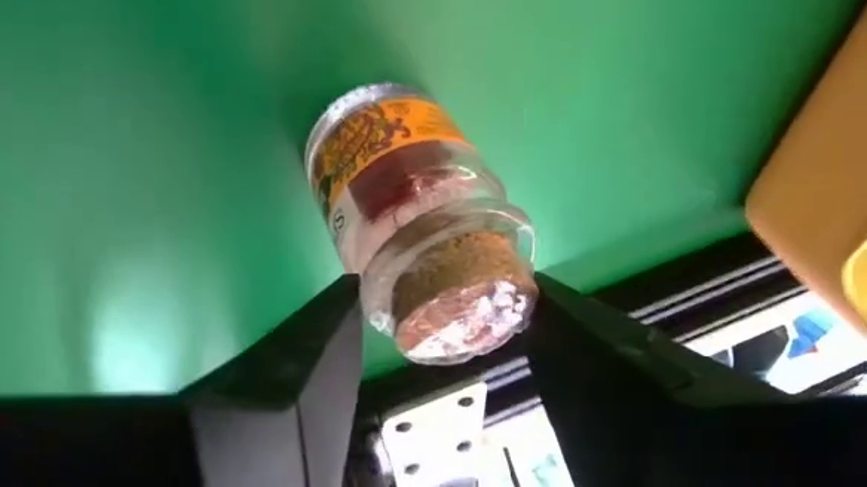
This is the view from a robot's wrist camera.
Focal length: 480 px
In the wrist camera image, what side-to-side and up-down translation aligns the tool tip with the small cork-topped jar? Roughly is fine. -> 1cm left, 2cm up
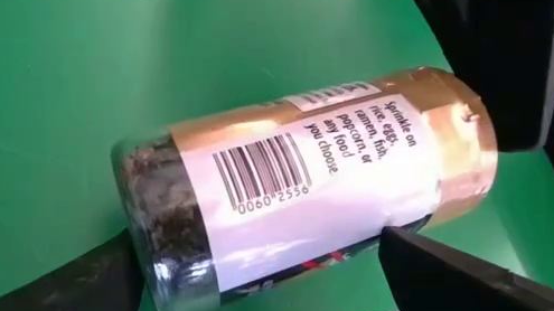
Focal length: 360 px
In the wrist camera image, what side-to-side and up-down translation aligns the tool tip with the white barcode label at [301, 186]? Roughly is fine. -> 1cm right, 2cm up
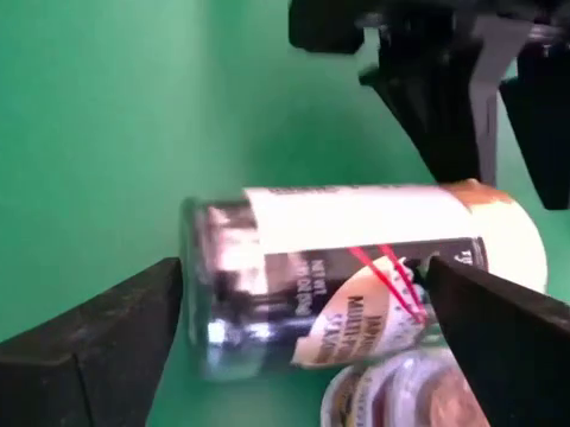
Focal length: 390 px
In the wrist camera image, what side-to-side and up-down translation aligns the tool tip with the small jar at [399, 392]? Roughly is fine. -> 3cm right, 3cm down
